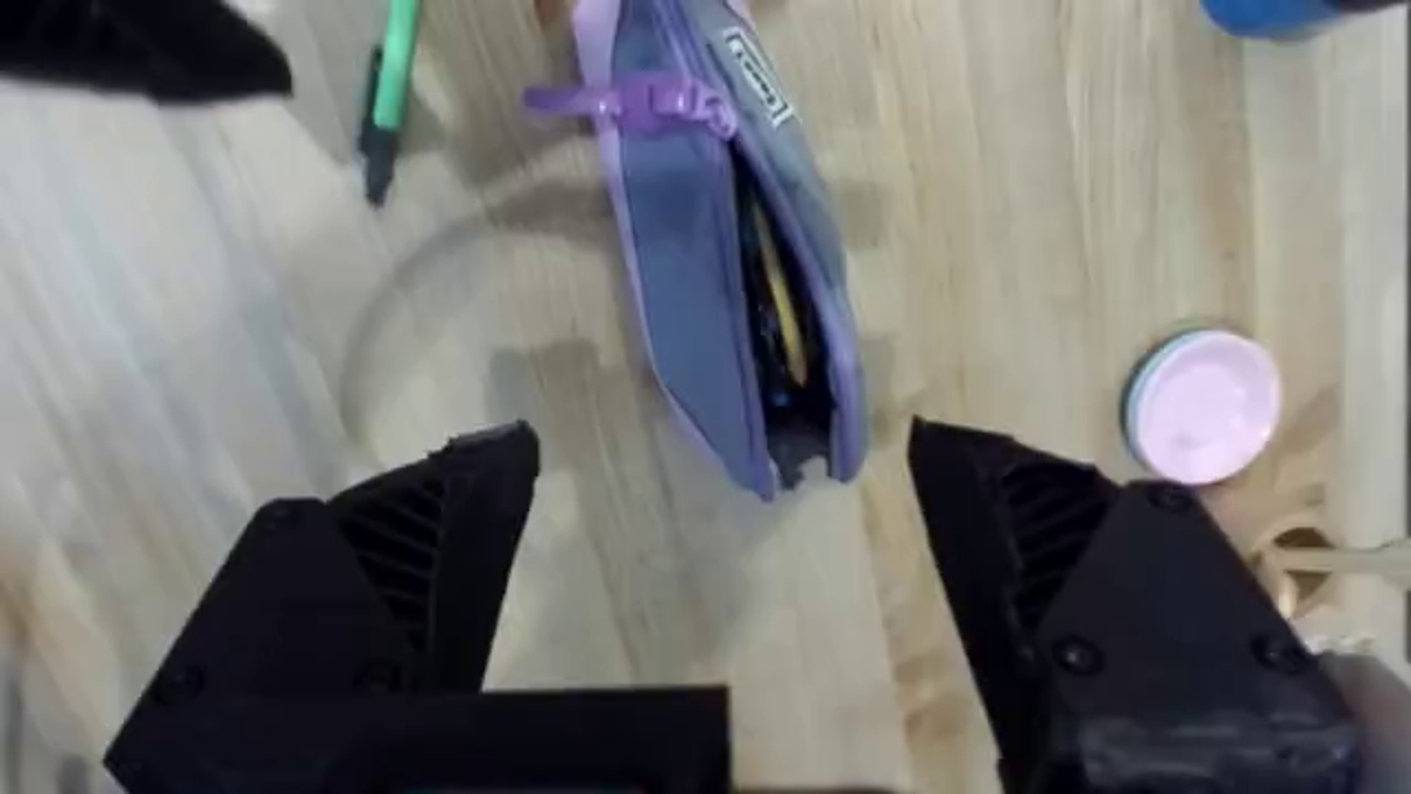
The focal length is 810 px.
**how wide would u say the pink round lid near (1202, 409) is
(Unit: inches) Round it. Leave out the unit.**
3

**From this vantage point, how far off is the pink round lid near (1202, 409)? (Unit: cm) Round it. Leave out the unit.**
42

